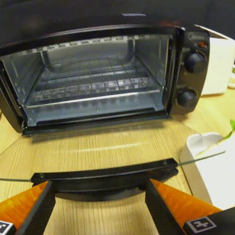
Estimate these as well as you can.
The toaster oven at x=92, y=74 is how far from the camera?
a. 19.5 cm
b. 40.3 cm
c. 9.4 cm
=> b
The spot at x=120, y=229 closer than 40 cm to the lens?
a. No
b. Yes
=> b
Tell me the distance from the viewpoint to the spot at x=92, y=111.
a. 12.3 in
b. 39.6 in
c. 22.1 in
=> a
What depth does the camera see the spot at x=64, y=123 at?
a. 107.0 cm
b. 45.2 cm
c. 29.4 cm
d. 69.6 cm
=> c
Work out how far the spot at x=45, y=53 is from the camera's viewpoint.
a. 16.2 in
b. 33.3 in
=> a
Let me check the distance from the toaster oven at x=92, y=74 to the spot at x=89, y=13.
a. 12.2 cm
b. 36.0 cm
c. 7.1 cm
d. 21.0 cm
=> b
